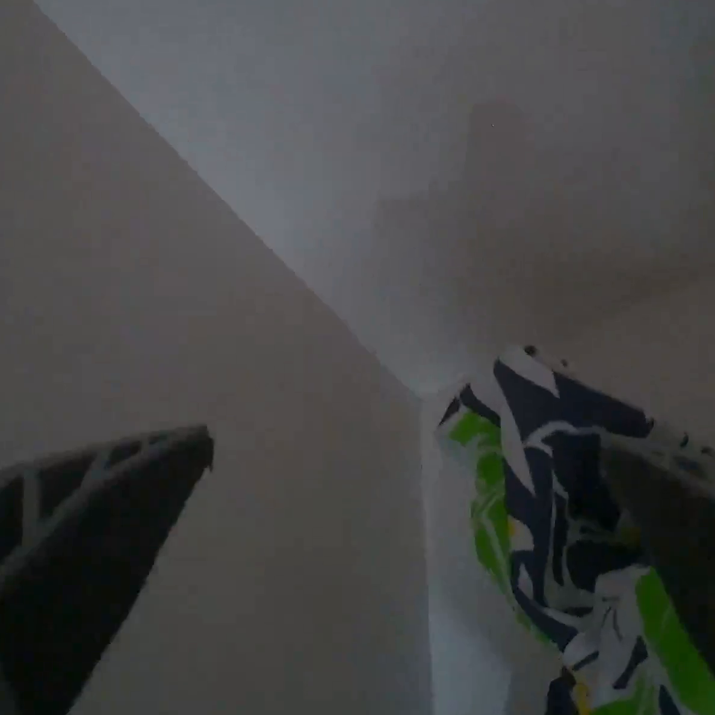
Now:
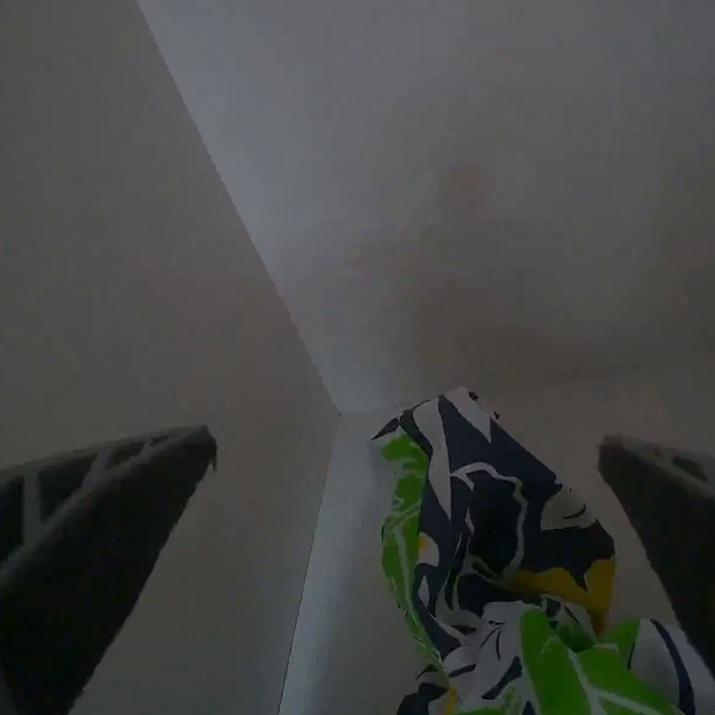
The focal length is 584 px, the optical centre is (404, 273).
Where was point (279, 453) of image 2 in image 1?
[361, 450]
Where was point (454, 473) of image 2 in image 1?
[527, 443]
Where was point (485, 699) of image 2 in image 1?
[616, 689]
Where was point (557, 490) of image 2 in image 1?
[650, 427]
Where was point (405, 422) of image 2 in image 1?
[467, 399]
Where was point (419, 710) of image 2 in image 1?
[565, 697]
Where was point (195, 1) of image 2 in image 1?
[135, 20]
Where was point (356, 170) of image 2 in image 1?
[353, 142]
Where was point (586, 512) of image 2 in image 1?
[692, 441]
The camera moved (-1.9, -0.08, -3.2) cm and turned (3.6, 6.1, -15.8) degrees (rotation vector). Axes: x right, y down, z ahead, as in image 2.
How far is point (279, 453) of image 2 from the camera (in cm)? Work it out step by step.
Match in image 1: (361, 450)
Lens distortion: small
Corrected for the turn = (361, 450) rotated by (-3.6, -6.1, 15.8) degrees = (243, 466)
Shift in x = 243 - 279 = -36 px
Pixels from centre = 243 - 404 = -161 px
Depth = (focal length × move right - pixels from centre × move ahead) / shift = (584 × (-1.9) - (-161) × (-3.2)) / (-36) = (-1109.6 - 515.2) / (-36) = -1624.8 / (-36) = 45.1 cm
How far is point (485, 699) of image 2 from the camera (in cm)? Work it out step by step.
Match in image 1: (616, 689)
Lens distortion: too large to triangulate
Estimated depth ≈ 19.5 cm
